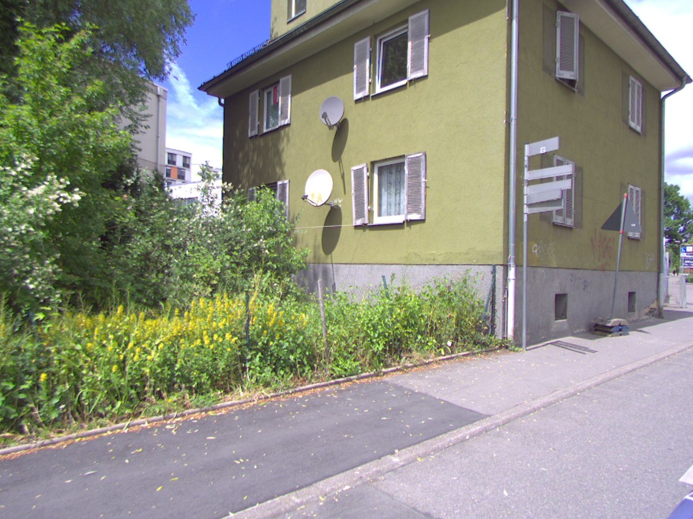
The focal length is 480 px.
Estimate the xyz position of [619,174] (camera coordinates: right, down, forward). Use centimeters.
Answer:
(660, -198, 1216)

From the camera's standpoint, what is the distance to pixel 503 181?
27.5 feet

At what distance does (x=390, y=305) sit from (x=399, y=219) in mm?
3430

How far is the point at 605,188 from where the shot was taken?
1149 centimetres

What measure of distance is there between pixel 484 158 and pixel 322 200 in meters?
3.82

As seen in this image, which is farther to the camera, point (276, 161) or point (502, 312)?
point (276, 161)

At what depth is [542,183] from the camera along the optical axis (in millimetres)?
8153

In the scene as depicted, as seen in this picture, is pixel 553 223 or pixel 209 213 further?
pixel 553 223

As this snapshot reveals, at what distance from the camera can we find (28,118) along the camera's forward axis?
516 centimetres

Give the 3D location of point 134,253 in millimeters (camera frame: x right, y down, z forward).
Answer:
(-3440, -92, 7574)

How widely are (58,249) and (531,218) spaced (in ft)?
25.1

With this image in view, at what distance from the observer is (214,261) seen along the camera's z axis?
700 cm

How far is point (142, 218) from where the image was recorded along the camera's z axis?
8.34 m

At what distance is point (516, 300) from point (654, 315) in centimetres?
782

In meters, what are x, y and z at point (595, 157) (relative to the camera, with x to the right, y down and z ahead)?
(5.52, -2.19, 11.10)

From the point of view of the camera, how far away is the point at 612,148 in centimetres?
1177

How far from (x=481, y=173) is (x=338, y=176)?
3.70 meters

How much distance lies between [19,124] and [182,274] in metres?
3.20

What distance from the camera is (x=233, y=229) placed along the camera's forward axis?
307 inches

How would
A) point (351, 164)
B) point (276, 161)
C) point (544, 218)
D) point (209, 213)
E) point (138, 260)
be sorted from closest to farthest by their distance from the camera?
point (138, 260) → point (209, 213) → point (544, 218) → point (351, 164) → point (276, 161)

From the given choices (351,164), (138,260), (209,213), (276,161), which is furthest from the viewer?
(276,161)

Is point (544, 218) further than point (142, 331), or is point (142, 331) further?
point (544, 218)

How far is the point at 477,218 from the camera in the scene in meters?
8.74
